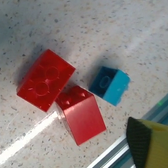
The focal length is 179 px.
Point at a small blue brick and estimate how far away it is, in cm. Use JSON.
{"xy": [111, 85], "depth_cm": 16.5}
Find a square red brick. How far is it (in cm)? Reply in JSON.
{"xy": [46, 80], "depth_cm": 15.7}
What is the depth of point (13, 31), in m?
0.167
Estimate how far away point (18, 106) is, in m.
0.174
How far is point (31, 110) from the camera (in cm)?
17.8
